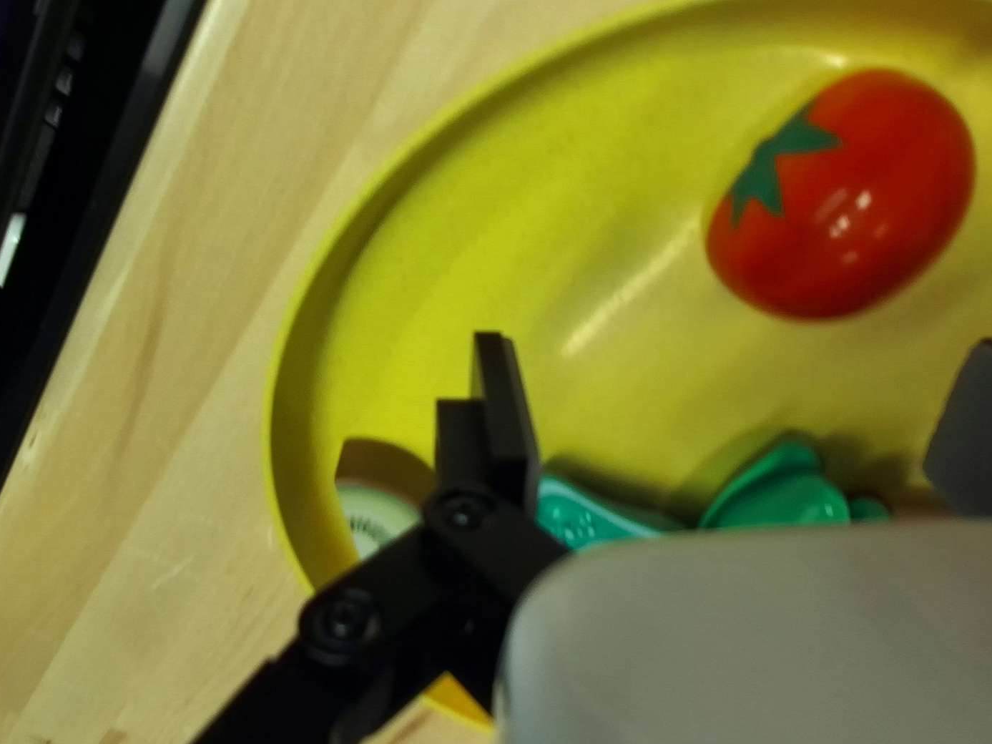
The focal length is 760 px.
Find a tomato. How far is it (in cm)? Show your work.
Position in the image: (841, 207)
Endpoints: (781, 127), (912, 280)
Size in pixels = sqrt((912 - 781)**2 + (280 - 127)**2) = 201 px
Real size ~ 4.4 cm
Distance from the camera = focal length * real size / size in pixels = 760 * 4.4 / 201 = 16.6 cm
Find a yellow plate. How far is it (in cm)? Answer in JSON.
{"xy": [521, 235], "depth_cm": 19.3}
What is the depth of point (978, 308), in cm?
19.4
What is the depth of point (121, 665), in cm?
30.6
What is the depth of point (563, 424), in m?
0.223
